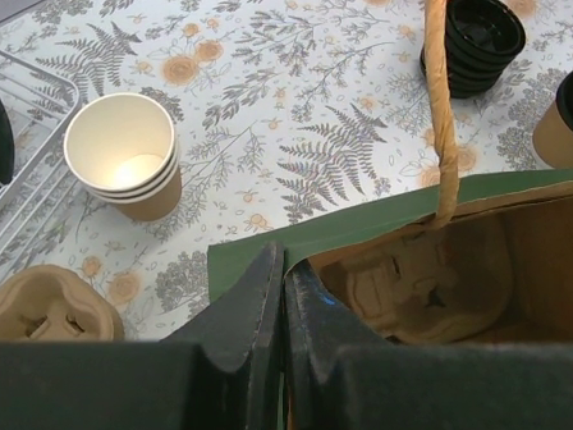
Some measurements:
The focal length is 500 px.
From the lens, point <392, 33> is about fifty-nine centimetres away.
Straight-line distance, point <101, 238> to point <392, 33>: forty centimetres.
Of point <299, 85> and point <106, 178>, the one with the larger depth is point <299, 85>.
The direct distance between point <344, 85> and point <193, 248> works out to twenty-five centimetres.
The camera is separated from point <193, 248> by forty-nine centimetres.
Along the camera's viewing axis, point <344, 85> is fifty-six centimetres out.
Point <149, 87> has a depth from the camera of fifty-five centimetres.
